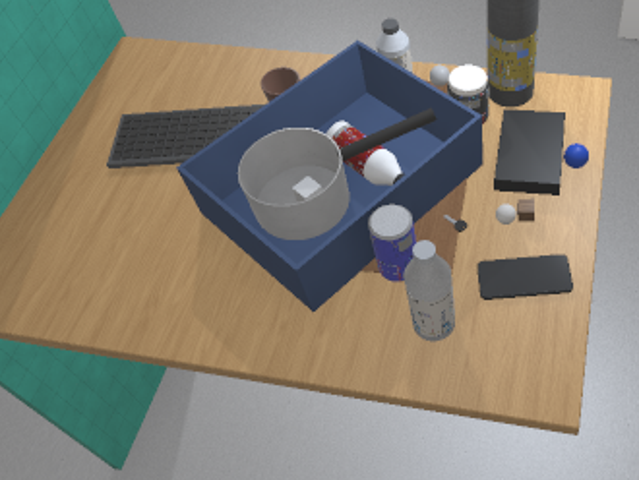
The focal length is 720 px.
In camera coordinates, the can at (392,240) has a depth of 1.04 meters.
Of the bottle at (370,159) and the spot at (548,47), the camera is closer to the bottle at (370,159).
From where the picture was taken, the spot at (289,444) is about 1.79 meters away.
